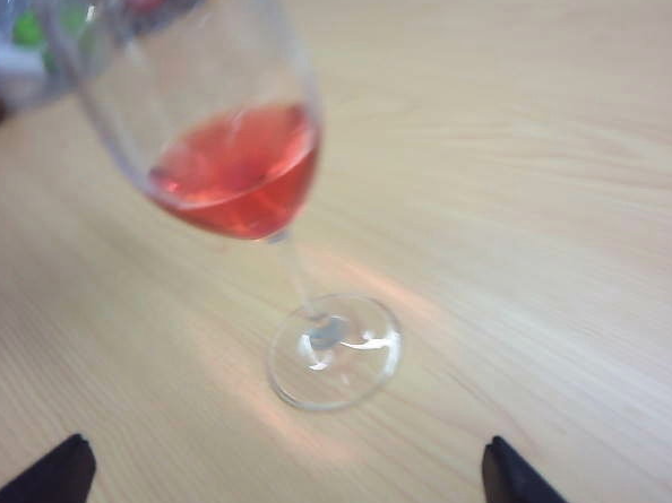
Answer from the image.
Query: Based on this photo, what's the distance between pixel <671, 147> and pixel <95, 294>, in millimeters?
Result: About 416 millimeters.
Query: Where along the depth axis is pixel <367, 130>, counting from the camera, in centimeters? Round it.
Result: About 46 centimeters.
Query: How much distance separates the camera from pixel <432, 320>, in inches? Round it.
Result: About 11 inches.
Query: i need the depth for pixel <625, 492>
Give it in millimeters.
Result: About 195 millimeters.
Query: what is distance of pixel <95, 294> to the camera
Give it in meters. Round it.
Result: About 0.40 meters.
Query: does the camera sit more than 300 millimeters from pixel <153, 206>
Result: Yes.
